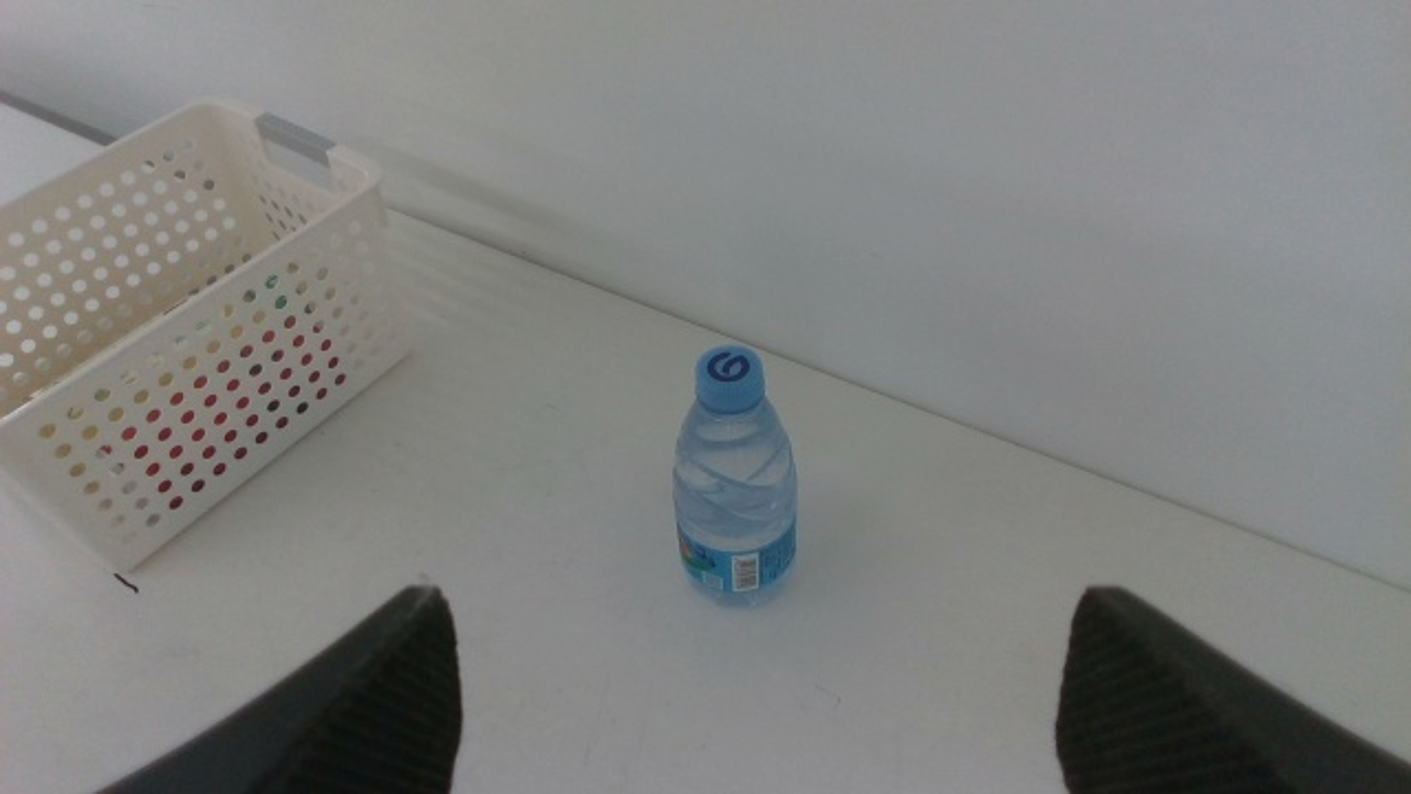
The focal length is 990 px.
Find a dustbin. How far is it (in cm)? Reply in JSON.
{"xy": [188, 312], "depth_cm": 52.3}
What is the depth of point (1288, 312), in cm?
48.3
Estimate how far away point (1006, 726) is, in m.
0.504
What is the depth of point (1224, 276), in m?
0.488
